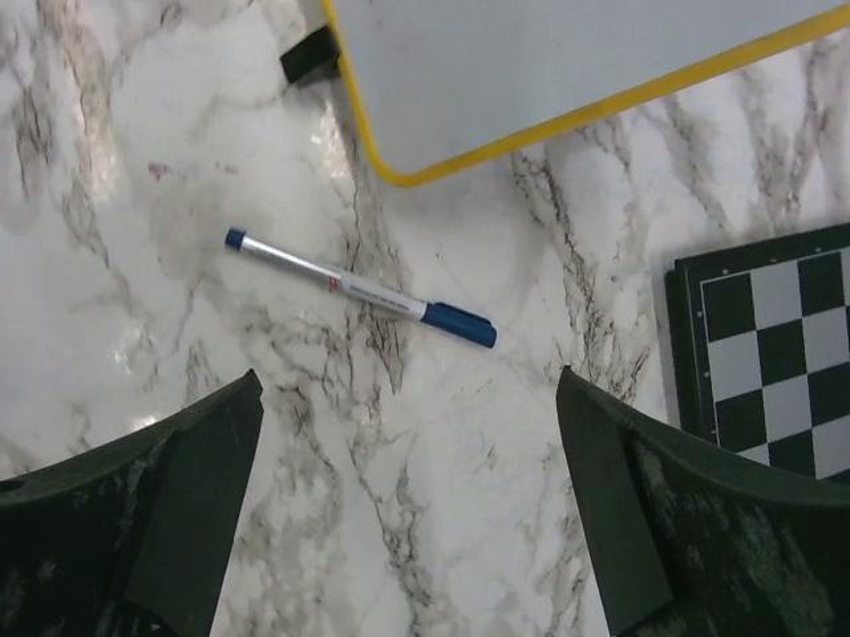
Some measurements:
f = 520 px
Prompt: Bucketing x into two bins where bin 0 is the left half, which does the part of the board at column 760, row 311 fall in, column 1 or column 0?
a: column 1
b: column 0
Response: a: column 1

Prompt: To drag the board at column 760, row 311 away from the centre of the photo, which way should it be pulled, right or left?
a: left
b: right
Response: b: right

